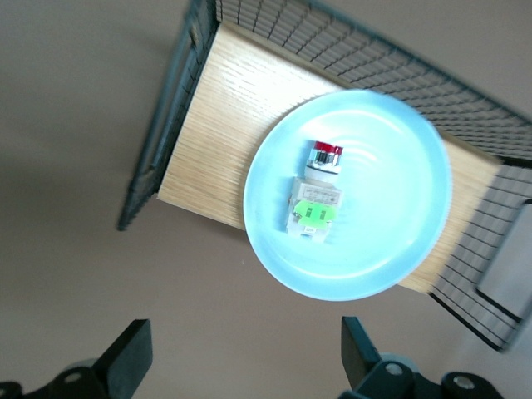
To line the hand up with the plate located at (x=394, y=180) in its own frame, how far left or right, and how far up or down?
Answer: Right: 0.126 m / up: 0.071 m.
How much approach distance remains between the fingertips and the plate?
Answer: 0.139 m.
